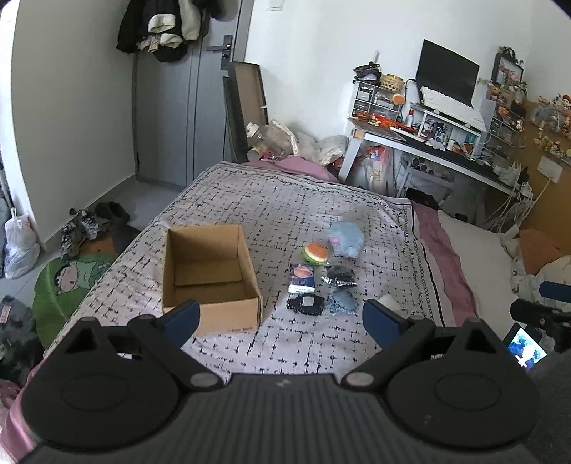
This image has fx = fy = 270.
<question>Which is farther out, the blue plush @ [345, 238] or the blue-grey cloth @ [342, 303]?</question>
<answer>I'd go with the blue plush.</answer>
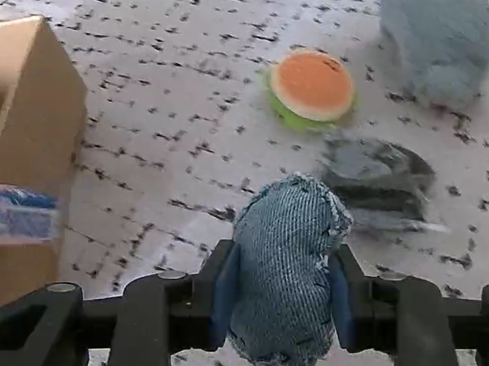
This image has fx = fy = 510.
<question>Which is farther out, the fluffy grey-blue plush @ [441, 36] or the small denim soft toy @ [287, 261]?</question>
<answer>I'd go with the fluffy grey-blue plush.</answer>
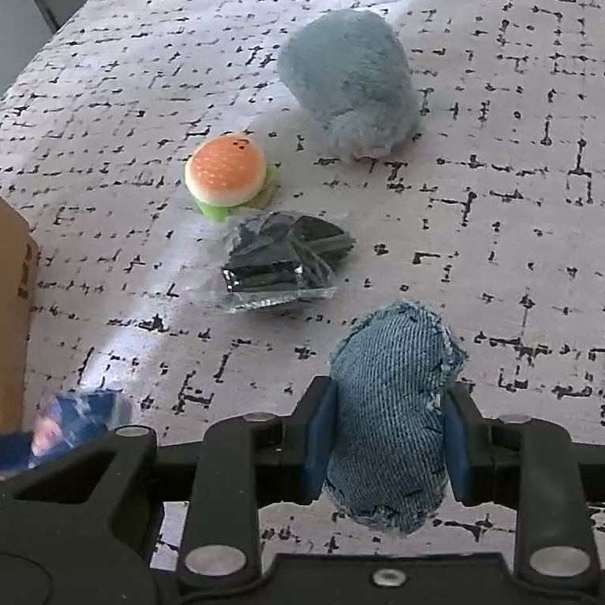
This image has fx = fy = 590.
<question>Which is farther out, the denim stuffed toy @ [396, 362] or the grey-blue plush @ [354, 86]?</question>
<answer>I'd go with the grey-blue plush.</answer>
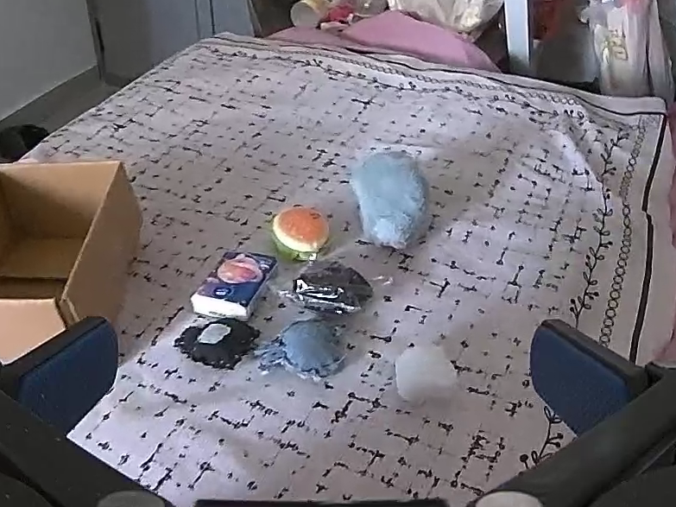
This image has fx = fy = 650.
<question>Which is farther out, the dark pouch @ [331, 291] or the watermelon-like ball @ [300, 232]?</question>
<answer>I'd go with the watermelon-like ball.</answer>
